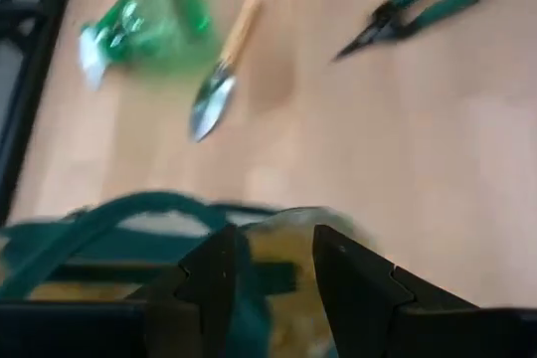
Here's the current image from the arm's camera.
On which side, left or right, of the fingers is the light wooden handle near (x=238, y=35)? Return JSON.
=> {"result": "left"}
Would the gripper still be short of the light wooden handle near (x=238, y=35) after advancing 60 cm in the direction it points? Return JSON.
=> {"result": false}
